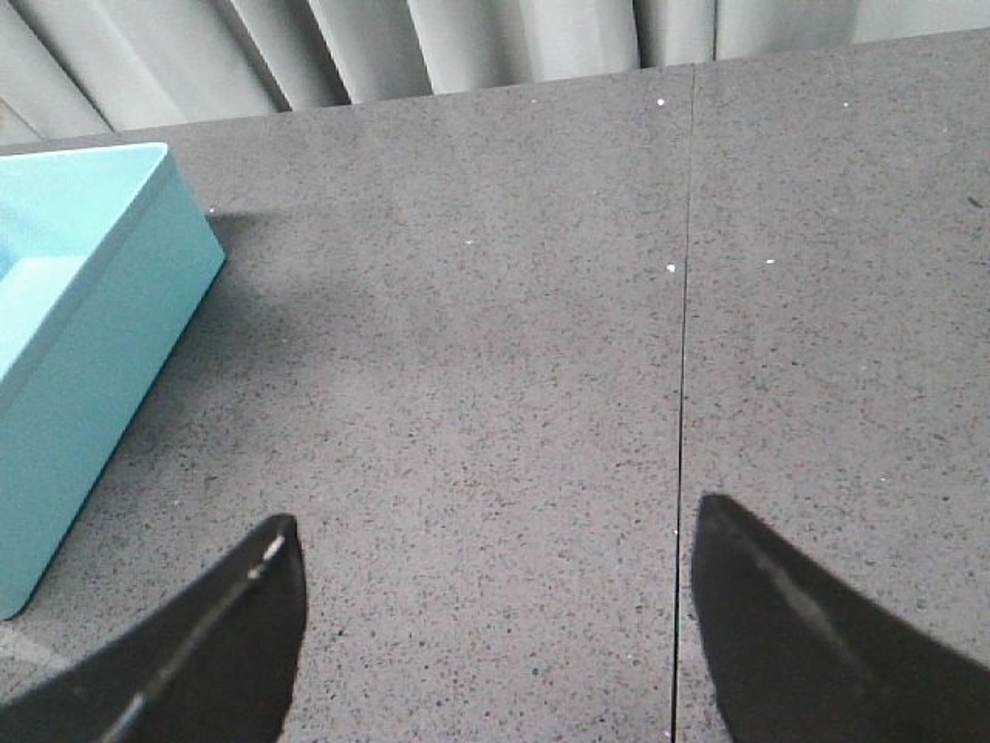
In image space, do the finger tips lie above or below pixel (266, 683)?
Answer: Above
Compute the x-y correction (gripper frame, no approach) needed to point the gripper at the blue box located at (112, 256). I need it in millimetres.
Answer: 242 mm left, 41 mm down
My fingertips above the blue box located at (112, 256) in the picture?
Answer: No
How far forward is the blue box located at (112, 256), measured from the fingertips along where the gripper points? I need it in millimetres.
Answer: About 371 mm
